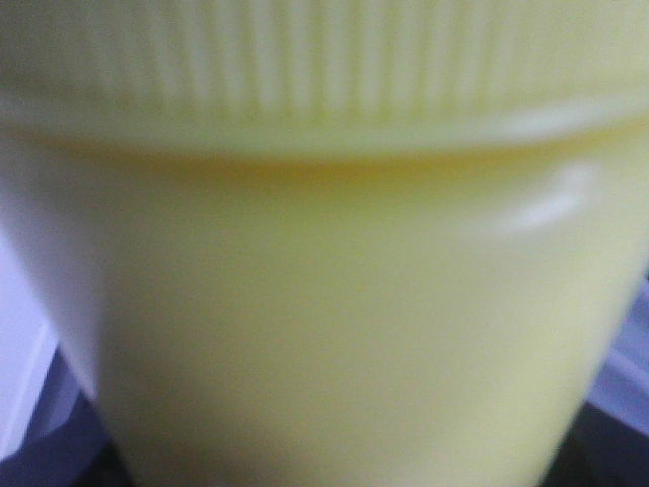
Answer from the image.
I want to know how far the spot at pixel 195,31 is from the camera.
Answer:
Approximately 6.2 inches.
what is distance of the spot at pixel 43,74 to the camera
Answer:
6.8 inches, roughly.
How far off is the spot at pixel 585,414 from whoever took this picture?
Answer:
Roughly 3.8 inches from the viewpoint.
